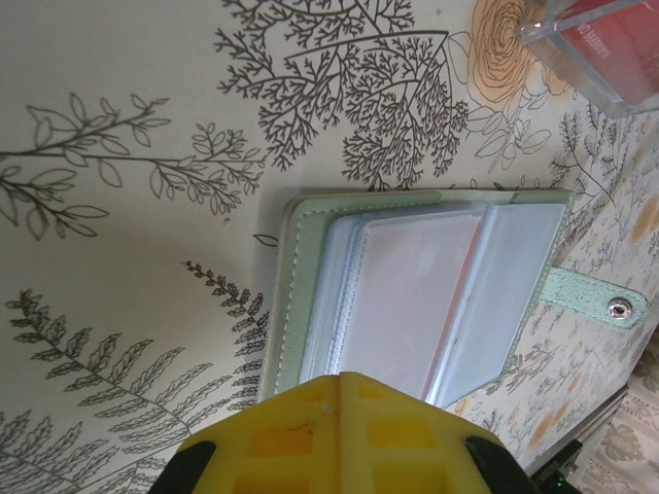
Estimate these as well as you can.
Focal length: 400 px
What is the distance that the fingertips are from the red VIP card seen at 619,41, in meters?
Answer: Something like 0.140 m.
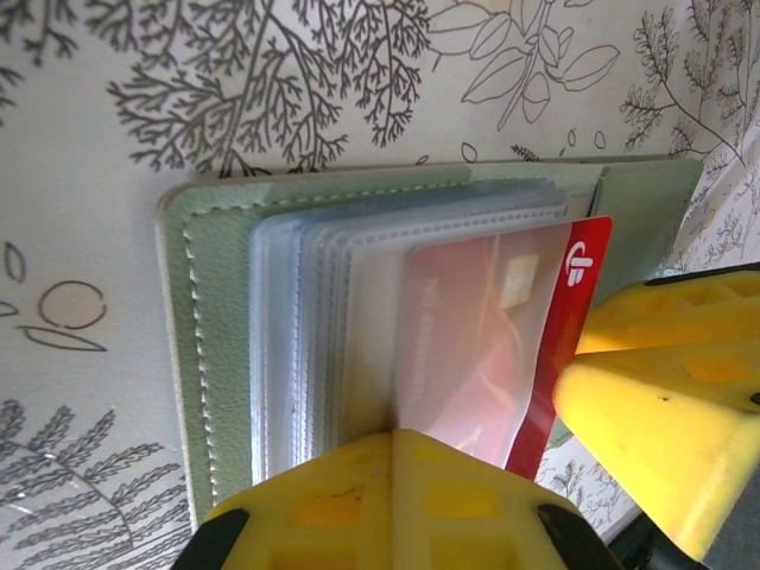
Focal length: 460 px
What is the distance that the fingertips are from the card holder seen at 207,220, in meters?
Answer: Something like 0.058 m.
